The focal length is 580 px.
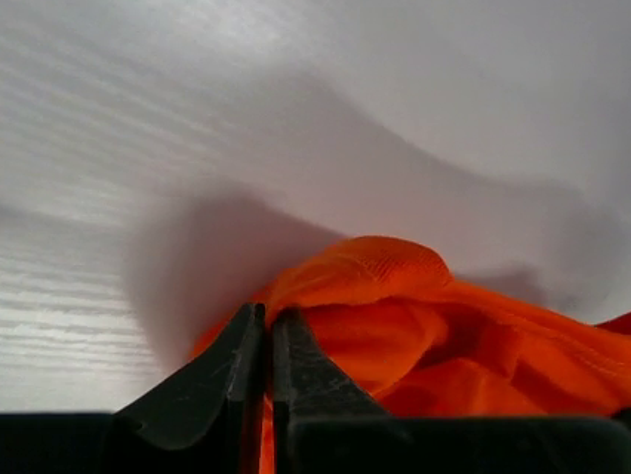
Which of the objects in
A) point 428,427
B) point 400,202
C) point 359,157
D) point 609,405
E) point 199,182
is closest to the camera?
point 428,427

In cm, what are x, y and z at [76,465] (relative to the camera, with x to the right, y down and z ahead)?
(-1.4, 1.3, 3.2)

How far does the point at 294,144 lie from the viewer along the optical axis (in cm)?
18.0

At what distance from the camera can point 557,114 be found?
0.856 feet

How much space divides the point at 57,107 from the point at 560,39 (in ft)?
0.647

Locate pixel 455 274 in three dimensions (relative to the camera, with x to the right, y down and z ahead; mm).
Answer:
(64, 17, 267)

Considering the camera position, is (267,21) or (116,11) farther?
(267,21)

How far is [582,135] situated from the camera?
282mm

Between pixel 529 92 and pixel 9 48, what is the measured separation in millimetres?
194

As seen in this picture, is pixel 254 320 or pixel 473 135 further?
pixel 473 135

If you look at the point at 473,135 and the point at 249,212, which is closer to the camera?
the point at 249,212

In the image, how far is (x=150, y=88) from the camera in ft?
0.476

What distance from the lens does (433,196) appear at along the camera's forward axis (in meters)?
0.233

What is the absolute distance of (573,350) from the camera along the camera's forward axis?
24.3cm

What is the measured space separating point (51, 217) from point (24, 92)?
0.032 metres

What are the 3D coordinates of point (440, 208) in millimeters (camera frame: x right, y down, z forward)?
(51, -12, 239)

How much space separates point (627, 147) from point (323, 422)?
33.2 centimetres

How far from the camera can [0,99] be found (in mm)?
125

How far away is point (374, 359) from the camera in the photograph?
16.7 cm

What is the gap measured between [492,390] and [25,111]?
0.180 metres

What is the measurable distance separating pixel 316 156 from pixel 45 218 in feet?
0.276

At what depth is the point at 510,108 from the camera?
23.8 cm

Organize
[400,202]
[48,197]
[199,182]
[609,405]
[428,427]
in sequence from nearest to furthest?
[428,427]
[48,197]
[199,182]
[400,202]
[609,405]
